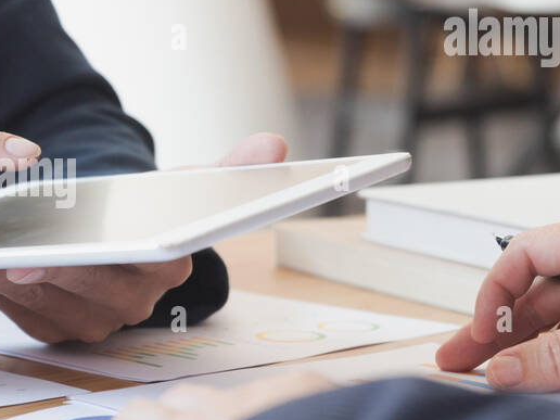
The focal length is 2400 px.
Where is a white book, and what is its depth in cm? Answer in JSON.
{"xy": [373, 264], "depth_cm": 109.6}
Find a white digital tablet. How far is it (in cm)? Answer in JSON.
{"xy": [125, 215], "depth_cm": 89.0}
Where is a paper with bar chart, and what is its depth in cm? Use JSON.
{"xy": [136, 345], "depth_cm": 98.9}
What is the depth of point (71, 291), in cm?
96.2
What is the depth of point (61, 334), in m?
0.981
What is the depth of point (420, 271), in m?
1.064
